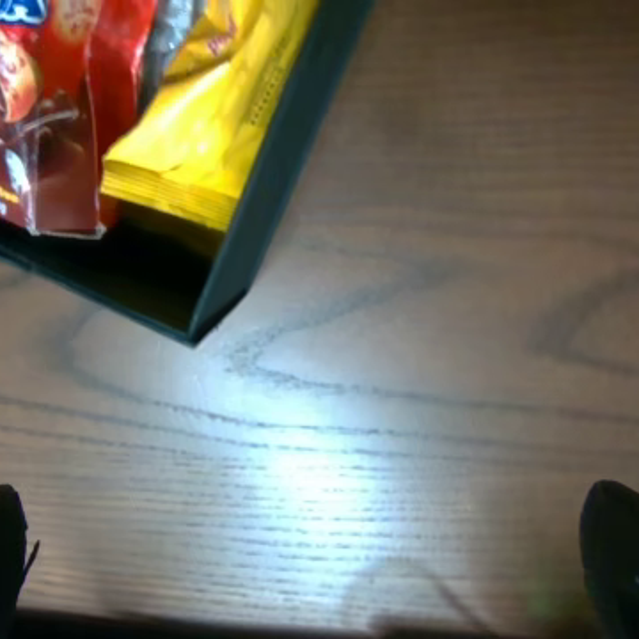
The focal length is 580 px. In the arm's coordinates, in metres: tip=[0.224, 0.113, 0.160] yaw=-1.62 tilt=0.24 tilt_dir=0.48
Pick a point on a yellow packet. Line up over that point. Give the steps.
Yellow packet: pixel (180, 162)
Where the gripper would land: (344, 311)
Gap right in the image ≈ -0.051 m
Gap up in the image ≈ 0.063 m
Image right, in the arm's axes = (cos(yaw), sin(yaw)) = (cos(-1.62), sin(-1.62)) = (-0.049, -0.999)
Image up, in the arm's axes = (-sin(yaw), cos(yaw)) = (0.999, -0.049)
Move = gap right × image right + gap up × image up = -0.051 × (-0.049, -0.999) + 0.063 × (0.999, -0.049) = (0.065, 0.048) m
Target = tip + move = (0.224, 0.113) + (0.065, 0.048) = (0.289, 0.161) m
Distance to move = √(0.065² + 0.048²) = 0.081 m
Already lined up (within 0.02 m)? 0.081 ≥ 0.02, so no
